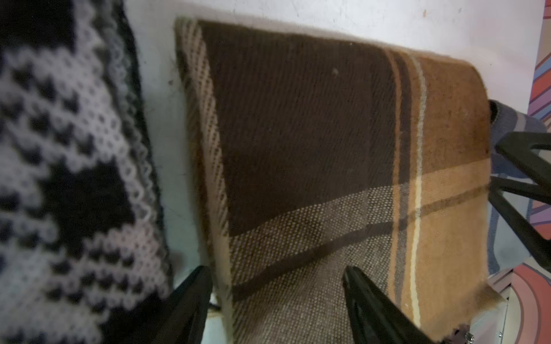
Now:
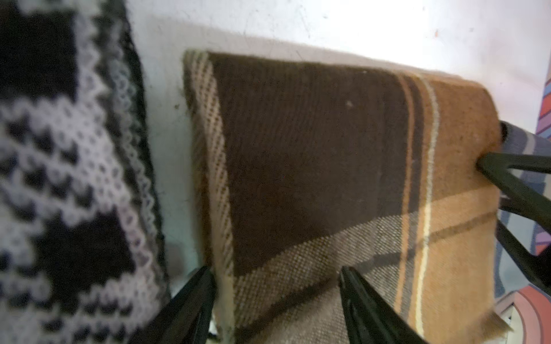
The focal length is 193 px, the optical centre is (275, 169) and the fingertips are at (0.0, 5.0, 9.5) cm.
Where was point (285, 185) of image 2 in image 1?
[276, 149]
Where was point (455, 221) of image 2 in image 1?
[447, 194]
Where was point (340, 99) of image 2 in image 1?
[327, 67]
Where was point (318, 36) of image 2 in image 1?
[306, 14]
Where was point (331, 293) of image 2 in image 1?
[325, 261]
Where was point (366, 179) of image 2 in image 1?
[355, 149]
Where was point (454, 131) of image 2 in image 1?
[442, 106]
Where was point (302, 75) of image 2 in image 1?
[289, 43]
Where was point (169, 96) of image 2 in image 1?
[163, 72]
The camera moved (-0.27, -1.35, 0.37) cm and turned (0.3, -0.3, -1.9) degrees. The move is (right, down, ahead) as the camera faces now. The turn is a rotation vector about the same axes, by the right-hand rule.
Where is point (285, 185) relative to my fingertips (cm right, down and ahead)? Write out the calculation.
Match in image 1: (276, 149)
Lens distortion: small
Corrected for the turn = (276, 149) rotated by (-0.3, 0.3, 1.9) degrees = (278, 150)
Parallax in y = 150 - 185 = -35 px
Pixels from centre = 150 - 169 = -19 px
Depth = (focal length · move down - pixels from centre · move ahead) / parallax = (193 · (-1.35) - (-19) · 0.37) / (-35) = (-260.55 - (-7.03)) / (-35) = -253.52 / (-35) = 7.2 cm
Right of the camera = (x - centre x) · depth / focal length = (285 - 275) · 7.2 / 193 = 0.4 cm
Down from the camera = (y - centre y) · depth / focal length = (185 - 169) · 7.2 / 193 = 0.6 cm
Offset = (right, down, depth) - fingertips = (0.4, 0.6, 7.2) - (0.0, 5.0, 9.5) = (0.4, -4.4, -2.3) cm
Would closing now pinch that exact spot? no
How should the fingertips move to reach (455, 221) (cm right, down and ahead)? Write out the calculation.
Match in image 1: (447, 194)
Lens distortion: small, but non-square pixels can throw off triangulation
Estimated depth ≈ 15.0 cm
Right of the camera ≈ 14.1 cm
Down from the camera ≈ 3.8 cm
Offset = (right, down, depth) - fingertips = (14.1, 3.8, 15.0) - (0.0, 5.0, 9.5) = (14.1, -1.2, 5.5) cm
Would closing now pinch that exact spot? no
